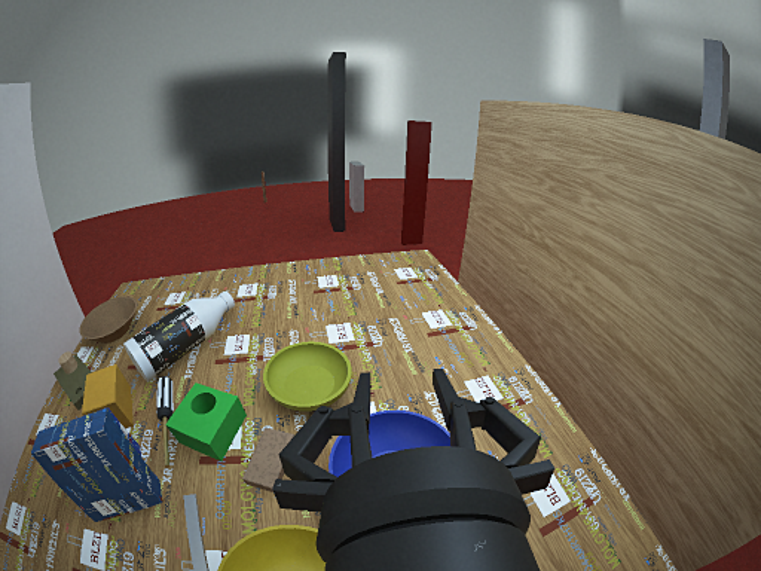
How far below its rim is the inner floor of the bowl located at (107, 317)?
1 inch
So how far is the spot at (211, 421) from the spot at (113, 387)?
6 inches
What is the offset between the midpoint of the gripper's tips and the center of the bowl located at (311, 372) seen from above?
6 inches
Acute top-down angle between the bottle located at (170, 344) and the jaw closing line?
62°
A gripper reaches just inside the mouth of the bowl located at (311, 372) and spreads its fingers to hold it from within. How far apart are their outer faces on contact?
4 inches
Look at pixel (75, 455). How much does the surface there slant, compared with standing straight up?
12°
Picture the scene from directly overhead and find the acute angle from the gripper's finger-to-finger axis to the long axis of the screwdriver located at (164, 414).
62°
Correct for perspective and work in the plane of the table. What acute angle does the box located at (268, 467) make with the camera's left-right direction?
82°
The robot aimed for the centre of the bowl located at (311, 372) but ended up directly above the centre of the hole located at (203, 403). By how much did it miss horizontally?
5 inches
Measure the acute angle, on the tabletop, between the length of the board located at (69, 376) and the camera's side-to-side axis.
19°
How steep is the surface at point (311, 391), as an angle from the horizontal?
0°
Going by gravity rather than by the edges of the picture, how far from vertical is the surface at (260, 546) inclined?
36°
